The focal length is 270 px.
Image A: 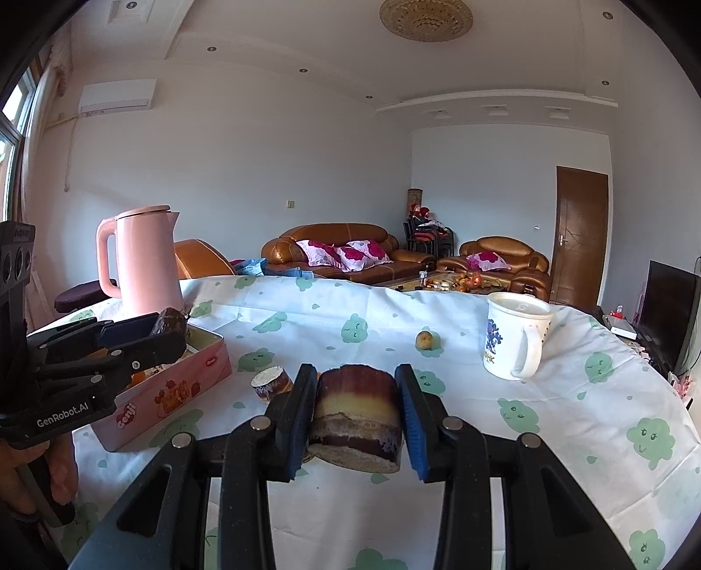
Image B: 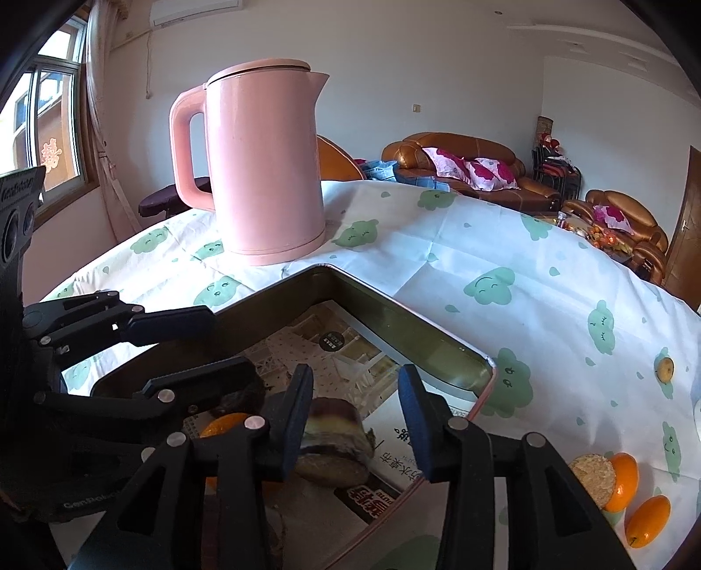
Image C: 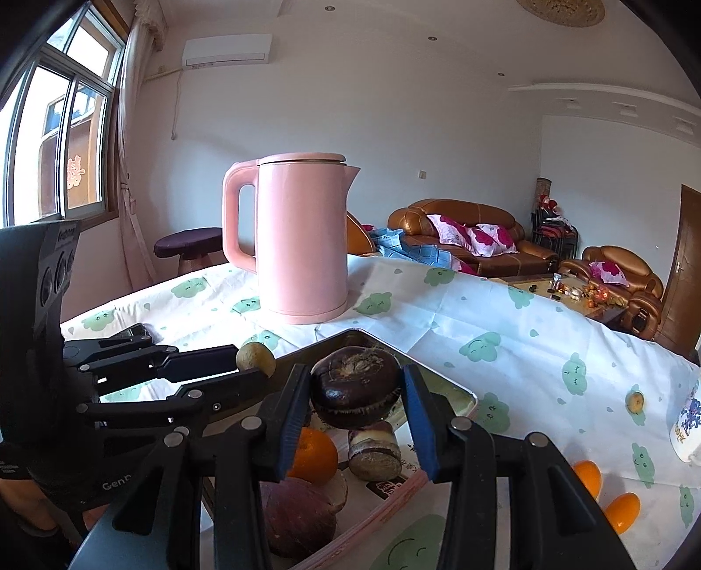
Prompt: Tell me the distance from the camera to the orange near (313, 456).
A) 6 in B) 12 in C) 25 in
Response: A

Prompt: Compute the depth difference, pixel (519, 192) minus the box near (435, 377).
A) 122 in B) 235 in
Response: A

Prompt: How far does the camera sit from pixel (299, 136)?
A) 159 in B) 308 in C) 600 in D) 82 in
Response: D

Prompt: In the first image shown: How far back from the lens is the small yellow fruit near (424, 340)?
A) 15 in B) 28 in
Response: A

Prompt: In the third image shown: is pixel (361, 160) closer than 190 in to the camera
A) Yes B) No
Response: A

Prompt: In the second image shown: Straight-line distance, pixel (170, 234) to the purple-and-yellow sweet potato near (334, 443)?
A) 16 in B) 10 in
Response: A

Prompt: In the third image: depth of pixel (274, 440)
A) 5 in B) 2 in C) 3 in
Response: C

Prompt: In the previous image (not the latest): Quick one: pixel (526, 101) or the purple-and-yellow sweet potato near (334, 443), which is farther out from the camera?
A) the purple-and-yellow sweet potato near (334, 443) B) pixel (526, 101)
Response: B

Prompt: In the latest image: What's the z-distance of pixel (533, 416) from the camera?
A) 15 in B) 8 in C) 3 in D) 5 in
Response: B

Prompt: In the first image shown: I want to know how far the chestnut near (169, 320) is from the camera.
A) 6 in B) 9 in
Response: A

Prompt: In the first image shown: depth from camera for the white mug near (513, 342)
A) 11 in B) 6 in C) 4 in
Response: A

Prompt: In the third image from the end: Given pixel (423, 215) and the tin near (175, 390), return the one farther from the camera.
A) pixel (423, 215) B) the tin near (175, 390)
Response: A

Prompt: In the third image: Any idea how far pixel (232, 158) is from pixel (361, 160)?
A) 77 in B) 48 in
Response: B

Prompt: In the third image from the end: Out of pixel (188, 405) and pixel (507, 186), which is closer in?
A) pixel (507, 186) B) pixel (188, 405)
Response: B

